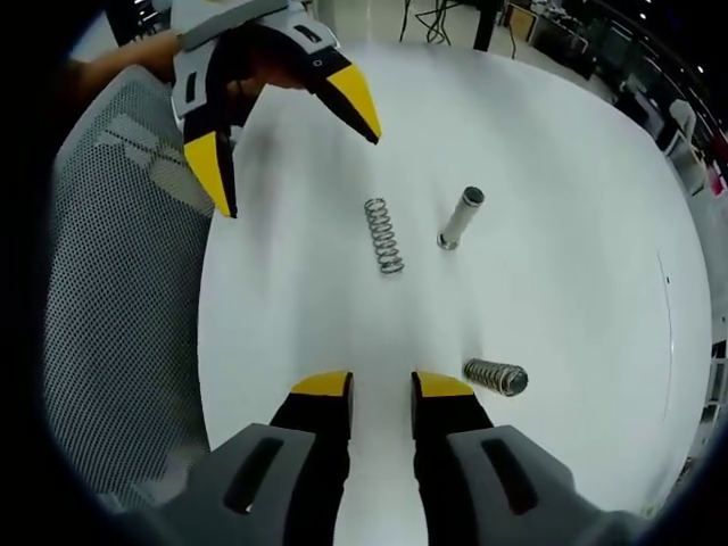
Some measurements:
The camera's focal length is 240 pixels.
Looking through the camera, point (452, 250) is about sixteen centimetres away.
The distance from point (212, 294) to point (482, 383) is twenty centimetres.
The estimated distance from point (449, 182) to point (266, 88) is thirty centimetres.
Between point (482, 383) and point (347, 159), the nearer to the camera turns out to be point (482, 383).
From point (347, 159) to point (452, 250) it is twelve centimetres.
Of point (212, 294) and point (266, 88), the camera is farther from point (266, 88).
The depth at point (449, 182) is eighteen centimetres.
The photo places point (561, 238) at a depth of seventeen centimetres.
